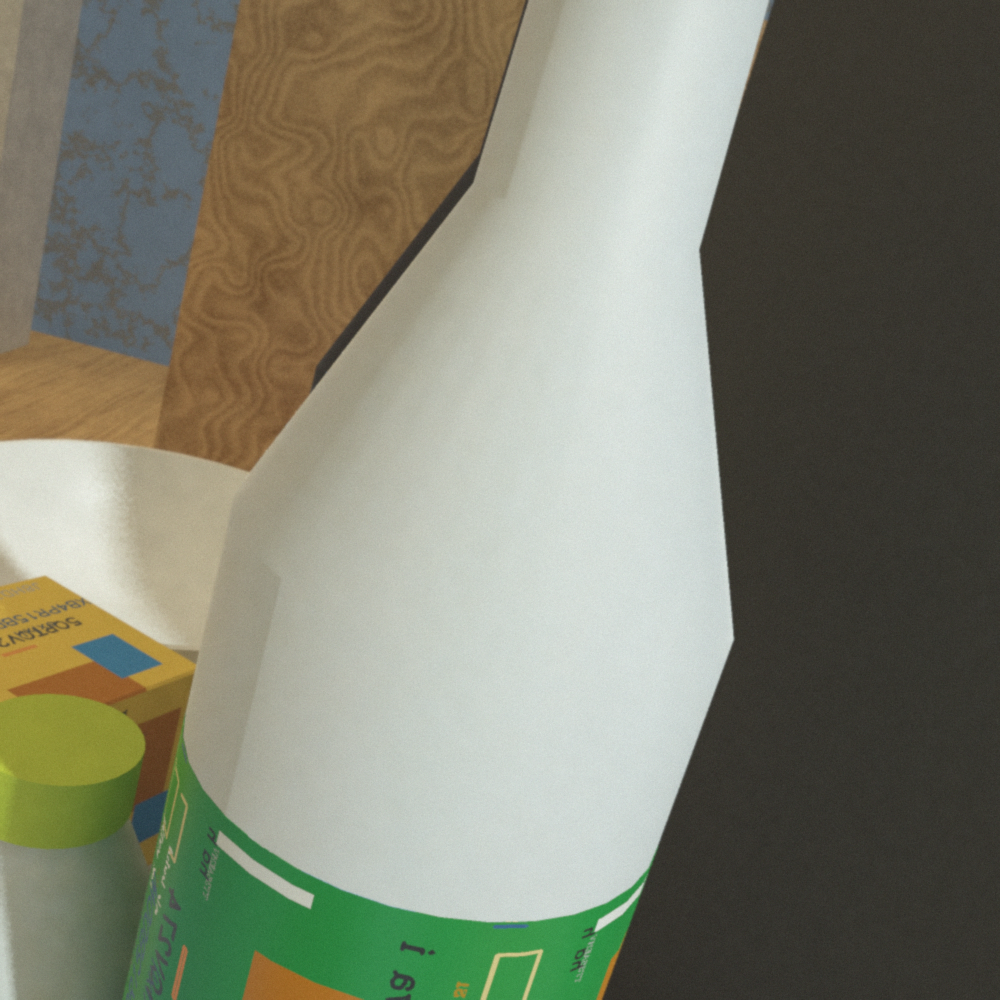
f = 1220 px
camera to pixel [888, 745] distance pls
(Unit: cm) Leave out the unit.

29.8

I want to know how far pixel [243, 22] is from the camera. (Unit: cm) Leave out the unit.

76.5

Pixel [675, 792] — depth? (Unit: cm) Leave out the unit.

17.7

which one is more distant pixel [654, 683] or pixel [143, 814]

pixel [143, 814]

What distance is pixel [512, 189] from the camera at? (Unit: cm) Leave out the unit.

15.4

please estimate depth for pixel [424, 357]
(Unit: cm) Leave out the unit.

15.4

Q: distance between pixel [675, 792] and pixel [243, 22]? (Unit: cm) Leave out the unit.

70.5

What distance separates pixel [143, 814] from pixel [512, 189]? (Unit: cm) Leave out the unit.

26.5

